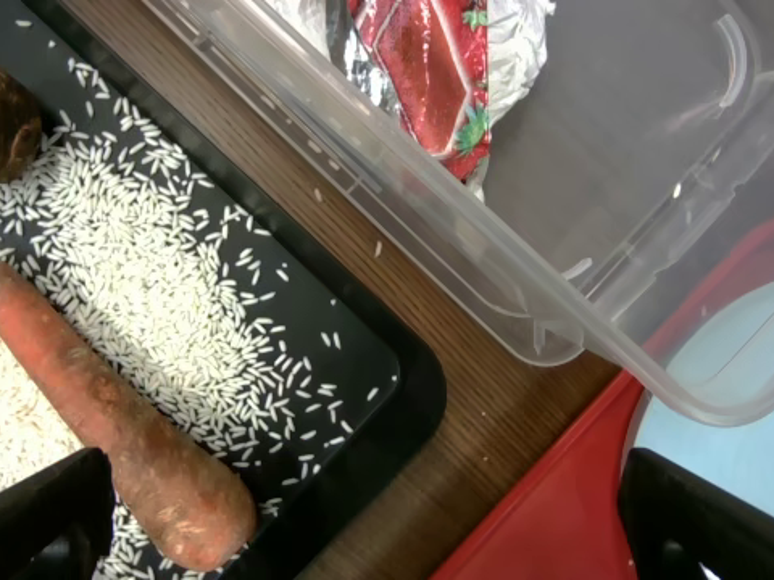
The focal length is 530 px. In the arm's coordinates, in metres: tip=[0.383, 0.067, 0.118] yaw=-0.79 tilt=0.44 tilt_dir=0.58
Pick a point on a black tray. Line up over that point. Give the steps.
Black tray: pixel (386, 387)
Spot straight below the gripper: (339, 364)
Offset right in the picture ≈ 0.020 m
Offset up in the picture ≈ -0.010 m
Picture right, in the arm's axes = (cos(yaw), sin(yaw)) = (cos(-0.79), sin(-0.79)) = (0.704, -0.710)
Picture up, in the arm's axes = (-sin(yaw), cos(yaw)) = (0.710, 0.704)
Move = offset right · picture right + offset up · picture up = 0.020 · (0.704, -0.710) + (-0.010) · (0.710, 0.704) = (0.007, -0.021) m
New position = tip + move = (0.383, 0.067) + (0.007, -0.021) = (0.390, 0.046) m
Distance to move = √(0.007² + (-0.021)²) = 0.022 m
Already lined up (within 0.02 m)? 0.022 ≥ 0.02, so no
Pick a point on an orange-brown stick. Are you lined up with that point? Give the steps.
Orange-brown stick: pixel (97, 410)
Spot straight below the gripper: (339, 364)
Offset right in the picture ≈ -0.089 m
Offset up in the picture ≈ -0.012 m
Picture right, in the arm's axes = (cos(yaw), sin(yaw)) = (cos(-0.79), sin(-0.79)) = (0.704, -0.710)
Picture up, in the arm's axes = (-sin(yaw), cos(yaw)) = (0.710, 0.704)
Move = offset right · picture right + offset up · picture up = -0.089 · (0.704, -0.710) + (-0.012) · (0.710, 0.704) = (-0.071, 0.055) m
New position = tip + move = (0.383, 0.067) + (-0.071, 0.055) = (0.312, 0.122) m
Distance to move = √((-0.071)² + 0.055²) = 0.090 m
Lined up (within 0.02 m)? 0.090 ≥ 0.02, so no
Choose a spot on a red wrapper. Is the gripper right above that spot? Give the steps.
Red wrapper: pixel (418, 66)
Spot straight below the gripper: (339, 364)
Offset right in the picture ≈ 0.026 m
Offset up in the picture ≈ 0.111 m
Picture right, in the arm's axes = (cos(yaw), sin(yaw)) = (cos(-0.79), sin(-0.79)) = (0.704, -0.710)
Picture up, in the arm's axes = (-sin(yaw), cos(yaw)) = (0.710, 0.704)
Move = offset right · picture right + offset up · picture up = 0.026 · (0.704, -0.710) + 0.111 · (0.710, 0.704) = (0.097, 0.060) m
New position = tip + move = (0.383, 0.067) + (0.097, 0.060) = (0.480, 0.127) m
Distance to move = √(0.097² + 0.060²) = 0.114 m
Lined up (within 0.02 m)? 0.114 ≥ 0.02, so no
